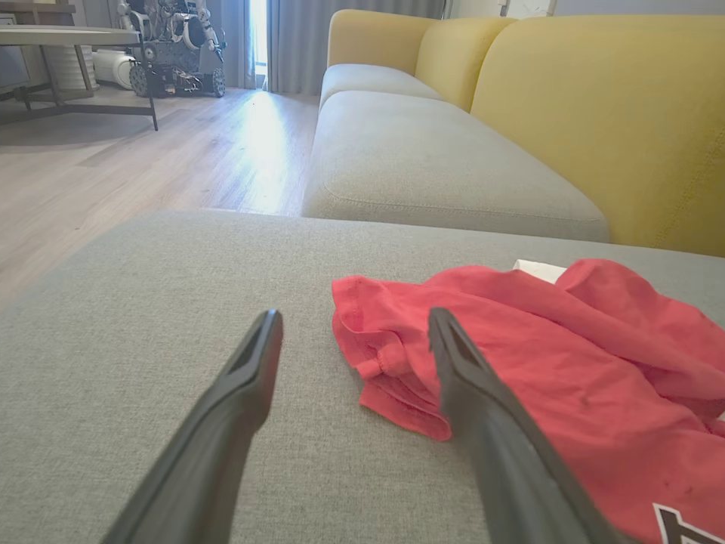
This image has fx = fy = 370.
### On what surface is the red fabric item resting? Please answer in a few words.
A grey sofa seat.

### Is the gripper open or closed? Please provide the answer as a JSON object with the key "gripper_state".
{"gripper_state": "open"}

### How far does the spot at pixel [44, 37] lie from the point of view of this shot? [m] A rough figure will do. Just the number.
1.47

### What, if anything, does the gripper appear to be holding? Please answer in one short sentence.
The gripper does not appear to be holding anything.

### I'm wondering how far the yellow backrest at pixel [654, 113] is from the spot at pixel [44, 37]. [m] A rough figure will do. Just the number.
2.13

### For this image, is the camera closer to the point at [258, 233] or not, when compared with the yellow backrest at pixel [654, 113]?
Yes.

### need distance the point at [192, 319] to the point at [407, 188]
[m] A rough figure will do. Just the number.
0.46

